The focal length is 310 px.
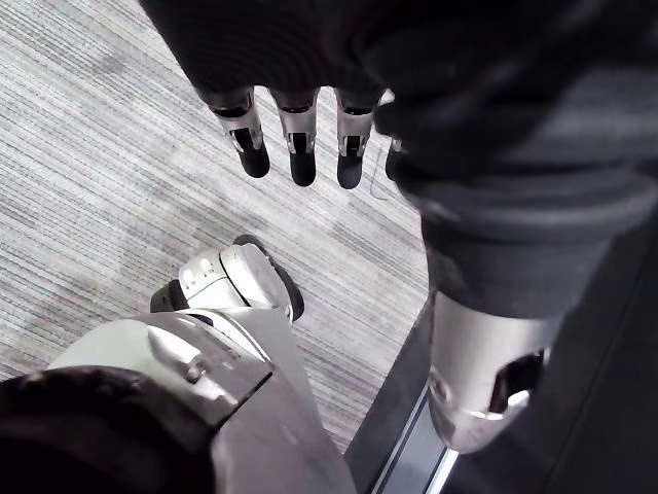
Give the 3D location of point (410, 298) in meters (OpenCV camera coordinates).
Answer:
(0.155, 0.090, 0.661)

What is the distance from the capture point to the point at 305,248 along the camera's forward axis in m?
0.60

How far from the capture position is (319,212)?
61.1cm

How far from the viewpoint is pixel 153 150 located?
534 millimetres

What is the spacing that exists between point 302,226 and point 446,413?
0.53 m

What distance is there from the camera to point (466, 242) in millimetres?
66

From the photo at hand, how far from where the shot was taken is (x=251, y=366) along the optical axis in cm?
16.2

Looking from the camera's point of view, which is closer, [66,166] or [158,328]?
[158,328]

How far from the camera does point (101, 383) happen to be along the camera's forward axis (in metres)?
0.10

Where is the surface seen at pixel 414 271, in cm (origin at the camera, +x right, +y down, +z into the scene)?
(16.4, 3.1, 66.4)

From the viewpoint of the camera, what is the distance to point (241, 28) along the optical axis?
70mm

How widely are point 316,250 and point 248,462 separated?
0.51 m

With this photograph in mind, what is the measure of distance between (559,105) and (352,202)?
0.59 metres

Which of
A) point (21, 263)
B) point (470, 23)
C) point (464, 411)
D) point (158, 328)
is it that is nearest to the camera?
point (470, 23)

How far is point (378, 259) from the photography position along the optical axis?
64.3 centimetres

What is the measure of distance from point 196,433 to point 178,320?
0.243 feet

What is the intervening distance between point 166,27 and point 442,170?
2.87 inches

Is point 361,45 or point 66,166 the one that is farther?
point 66,166

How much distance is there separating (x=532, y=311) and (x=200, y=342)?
0.459ft

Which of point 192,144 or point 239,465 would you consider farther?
point 192,144

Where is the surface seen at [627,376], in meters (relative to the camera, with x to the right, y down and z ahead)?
(0.518, 0.214, 0.554)

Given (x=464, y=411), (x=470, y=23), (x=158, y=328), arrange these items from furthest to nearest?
(x=158, y=328) → (x=464, y=411) → (x=470, y=23)

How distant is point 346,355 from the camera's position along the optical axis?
625 mm
